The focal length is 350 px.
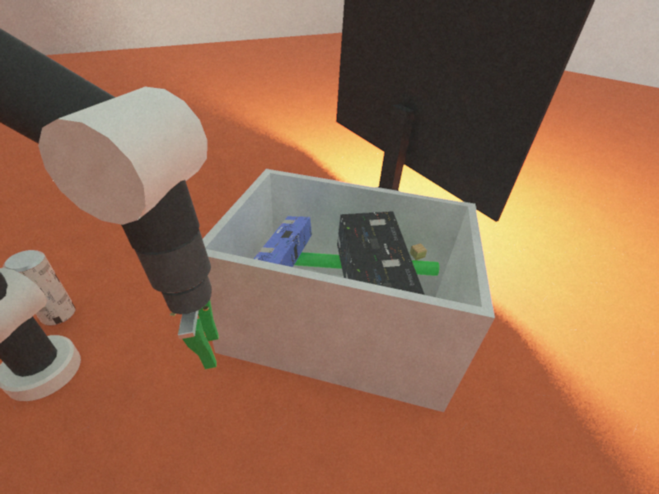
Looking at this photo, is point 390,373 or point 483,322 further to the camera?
point 390,373

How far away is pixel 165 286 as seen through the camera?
11.50 inches

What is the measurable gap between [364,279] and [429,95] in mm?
488

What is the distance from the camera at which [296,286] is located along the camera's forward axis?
0.439 meters

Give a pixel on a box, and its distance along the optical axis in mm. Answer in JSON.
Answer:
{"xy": [376, 251], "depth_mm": 504}

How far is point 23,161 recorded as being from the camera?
1077 mm

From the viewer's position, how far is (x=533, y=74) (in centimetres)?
55.1

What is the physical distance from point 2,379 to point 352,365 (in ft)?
1.641

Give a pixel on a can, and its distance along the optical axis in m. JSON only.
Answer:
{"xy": [47, 282], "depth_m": 0.565}

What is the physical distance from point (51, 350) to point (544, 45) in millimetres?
872

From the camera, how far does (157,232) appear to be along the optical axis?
0.262m

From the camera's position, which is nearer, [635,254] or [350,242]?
[350,242]

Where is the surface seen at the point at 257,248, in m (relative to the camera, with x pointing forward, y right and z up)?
(0.649, -0.135, -0.002)

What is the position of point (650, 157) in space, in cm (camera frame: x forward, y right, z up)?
(141.2, 131.0, 36.5)

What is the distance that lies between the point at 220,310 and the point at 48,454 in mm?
279

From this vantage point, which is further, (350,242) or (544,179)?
(544,179)

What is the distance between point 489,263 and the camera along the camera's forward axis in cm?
81.8

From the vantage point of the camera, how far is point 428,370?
1.566ft

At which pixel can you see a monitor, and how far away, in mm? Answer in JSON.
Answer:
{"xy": [455, 86], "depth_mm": 681}

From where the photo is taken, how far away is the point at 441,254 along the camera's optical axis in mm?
655
